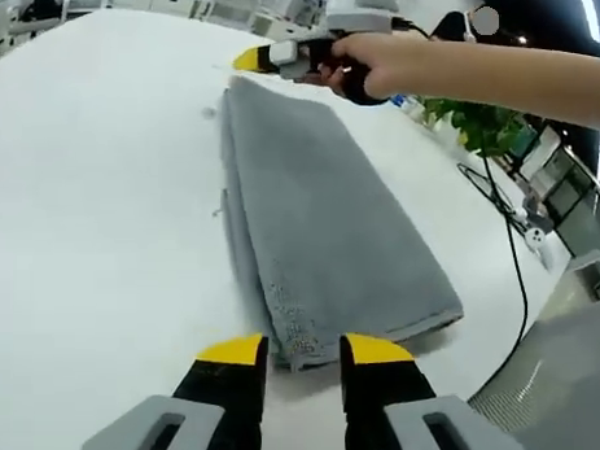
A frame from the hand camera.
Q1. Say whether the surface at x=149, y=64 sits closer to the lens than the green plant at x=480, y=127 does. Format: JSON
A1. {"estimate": true}

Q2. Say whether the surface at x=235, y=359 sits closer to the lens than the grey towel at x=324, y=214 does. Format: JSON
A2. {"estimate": true}

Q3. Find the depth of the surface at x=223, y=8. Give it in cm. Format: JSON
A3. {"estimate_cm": 198.3}

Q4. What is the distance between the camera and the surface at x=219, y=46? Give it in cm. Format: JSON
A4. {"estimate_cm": 55.8}

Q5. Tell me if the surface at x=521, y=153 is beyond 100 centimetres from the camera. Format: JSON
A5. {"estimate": true}

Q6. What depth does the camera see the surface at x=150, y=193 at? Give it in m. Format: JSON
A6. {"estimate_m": 0.184}

